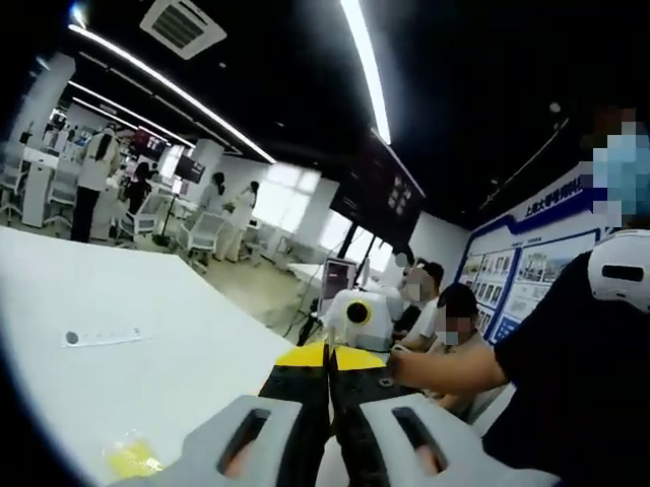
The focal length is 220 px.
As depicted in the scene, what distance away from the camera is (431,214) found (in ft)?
14.13

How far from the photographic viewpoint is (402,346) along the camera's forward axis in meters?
1.44

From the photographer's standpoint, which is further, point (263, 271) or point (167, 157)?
point (167, 157)

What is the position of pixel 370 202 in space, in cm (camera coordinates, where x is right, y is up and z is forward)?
(15.7, 15.9, 80.4)

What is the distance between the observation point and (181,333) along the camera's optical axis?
471mm

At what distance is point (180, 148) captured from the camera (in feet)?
15.99

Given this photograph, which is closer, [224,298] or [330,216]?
[224,298]

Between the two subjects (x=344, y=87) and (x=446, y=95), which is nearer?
(x=446, y=95)

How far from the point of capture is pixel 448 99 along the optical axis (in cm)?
150.9

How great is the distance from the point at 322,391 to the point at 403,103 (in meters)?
2.56

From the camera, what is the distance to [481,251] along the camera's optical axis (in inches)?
116.62

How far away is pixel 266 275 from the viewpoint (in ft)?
13.62

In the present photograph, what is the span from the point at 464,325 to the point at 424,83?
2024 mm

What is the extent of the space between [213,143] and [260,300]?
5023 millimetres

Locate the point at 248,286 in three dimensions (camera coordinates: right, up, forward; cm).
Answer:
(-125.5, -66.5, 313.5)

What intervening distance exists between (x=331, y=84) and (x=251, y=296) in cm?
299.8

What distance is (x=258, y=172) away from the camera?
556.5 cm

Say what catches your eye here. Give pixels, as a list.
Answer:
- small yellow packet [131, 460]
